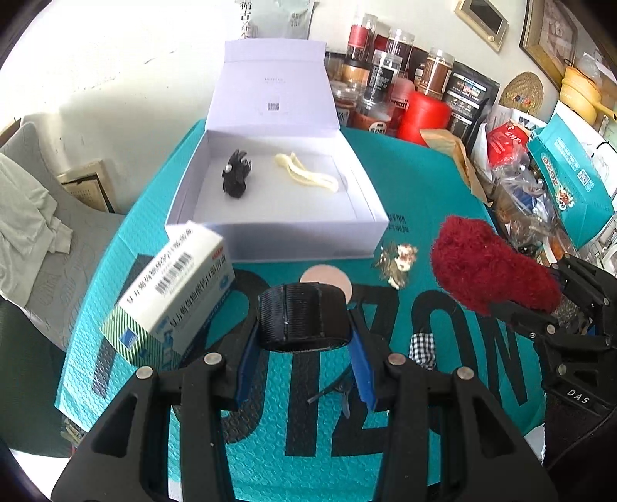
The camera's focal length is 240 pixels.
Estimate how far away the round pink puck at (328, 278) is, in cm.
23.5
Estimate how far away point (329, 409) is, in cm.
16.8
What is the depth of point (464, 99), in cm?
38.7
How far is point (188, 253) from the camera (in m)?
0.16
